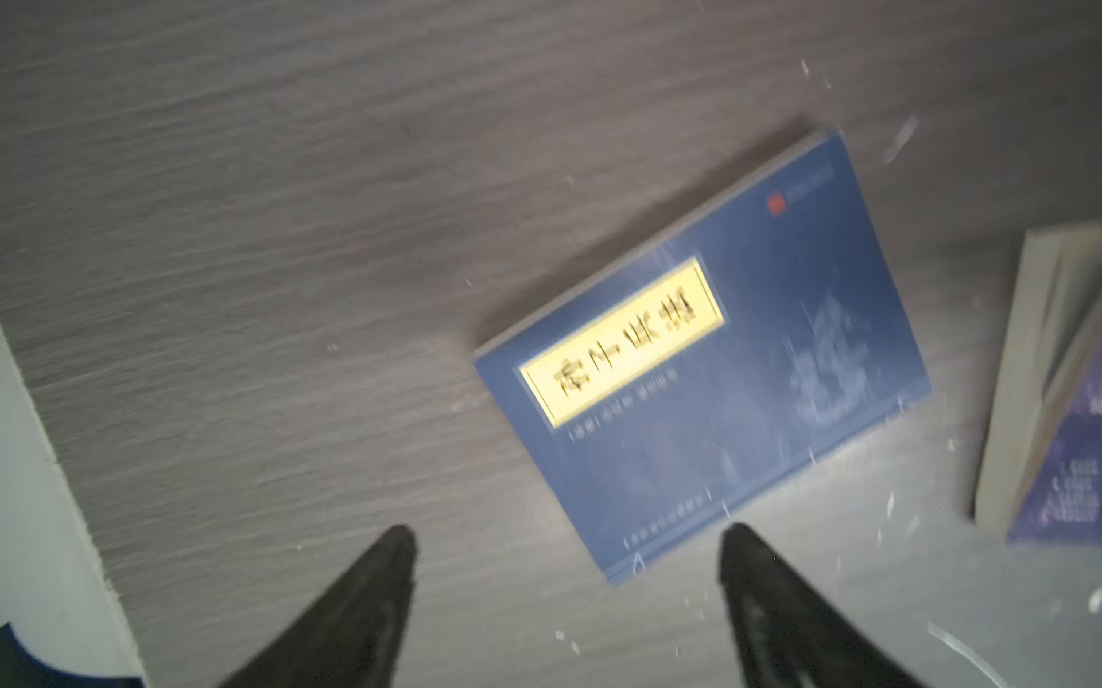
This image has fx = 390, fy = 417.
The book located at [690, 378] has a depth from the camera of 18.2 cm.
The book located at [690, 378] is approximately 12.8 cm in width.
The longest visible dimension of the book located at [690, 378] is 18.4 cm.
